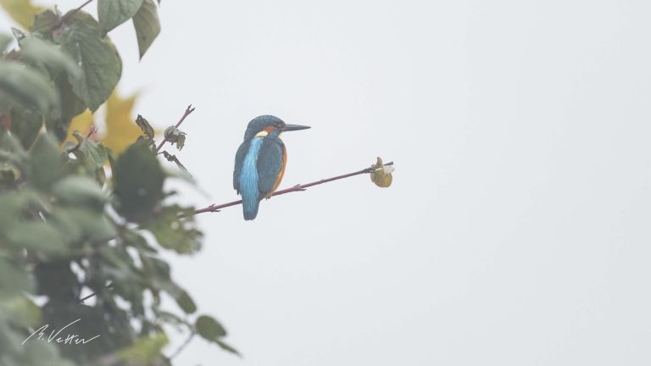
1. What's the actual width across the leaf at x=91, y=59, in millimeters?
In reality, the leaf at x=91, y=59 is 61 millimeters wide.
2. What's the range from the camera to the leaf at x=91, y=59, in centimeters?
Seen from the camera, the leaf at x=91, y=59 lies at a depth of 170.9 centimeters.
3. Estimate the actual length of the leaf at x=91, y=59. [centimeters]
The longest measurement of the leaf at x=91, y=59 is around 10.8 centimeters.
